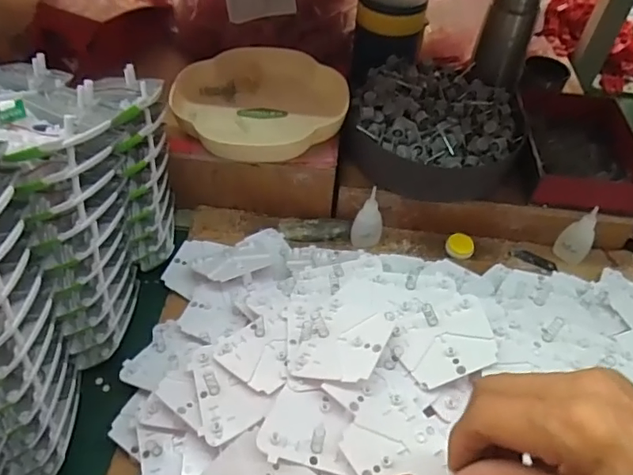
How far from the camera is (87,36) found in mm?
618

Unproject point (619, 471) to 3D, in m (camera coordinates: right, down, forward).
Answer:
(0.125, 0.096, 0.211)

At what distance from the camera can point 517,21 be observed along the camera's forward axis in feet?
2.061

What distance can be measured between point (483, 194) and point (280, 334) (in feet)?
0.978

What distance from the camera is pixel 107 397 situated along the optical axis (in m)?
0.482

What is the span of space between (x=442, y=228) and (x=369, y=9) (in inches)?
11.82

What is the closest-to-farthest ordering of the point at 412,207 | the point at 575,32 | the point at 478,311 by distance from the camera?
1. the point at 478,311
2. the point at 412,207
3. the point at 575,32

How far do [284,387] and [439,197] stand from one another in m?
0.311

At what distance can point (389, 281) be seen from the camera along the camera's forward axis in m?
0.466

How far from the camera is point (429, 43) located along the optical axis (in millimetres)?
773

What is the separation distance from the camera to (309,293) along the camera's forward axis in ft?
1.563

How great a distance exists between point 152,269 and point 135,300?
44 millimetres

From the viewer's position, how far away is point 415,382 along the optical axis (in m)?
0.392

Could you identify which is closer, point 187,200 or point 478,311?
point 478,311

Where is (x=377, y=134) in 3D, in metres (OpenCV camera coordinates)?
(0.070, -0.118, 0.587)

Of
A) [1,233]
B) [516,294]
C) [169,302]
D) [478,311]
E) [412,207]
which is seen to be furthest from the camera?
[412,207]

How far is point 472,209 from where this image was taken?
60.2 centimetres

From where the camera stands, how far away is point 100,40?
2.055 ft

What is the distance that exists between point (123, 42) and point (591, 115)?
0.608 m

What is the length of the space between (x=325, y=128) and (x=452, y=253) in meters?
0.206

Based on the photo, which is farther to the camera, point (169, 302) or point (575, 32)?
point (575, 32)

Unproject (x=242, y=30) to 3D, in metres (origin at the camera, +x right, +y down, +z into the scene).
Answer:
(-0.096, -0.268, 0.663)

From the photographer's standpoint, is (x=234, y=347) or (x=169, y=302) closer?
(x=234, y=347)
